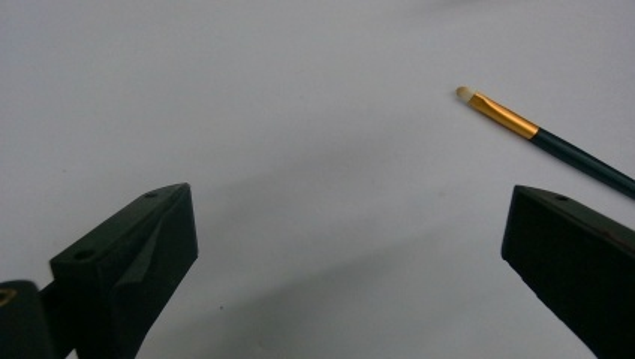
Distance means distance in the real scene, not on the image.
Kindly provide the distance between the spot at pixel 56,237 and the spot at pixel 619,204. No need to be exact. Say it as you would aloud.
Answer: twenty-five centimetres
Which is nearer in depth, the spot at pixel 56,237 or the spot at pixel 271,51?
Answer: the spot at pixel 56,237
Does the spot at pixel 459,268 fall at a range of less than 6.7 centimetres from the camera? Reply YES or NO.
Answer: NO
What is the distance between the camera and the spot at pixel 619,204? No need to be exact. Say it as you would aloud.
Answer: fifteen centimetres
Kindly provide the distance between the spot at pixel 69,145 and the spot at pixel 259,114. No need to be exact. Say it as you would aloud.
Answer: nine centimetres
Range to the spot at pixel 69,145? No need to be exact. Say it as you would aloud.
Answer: fifteen centimetres
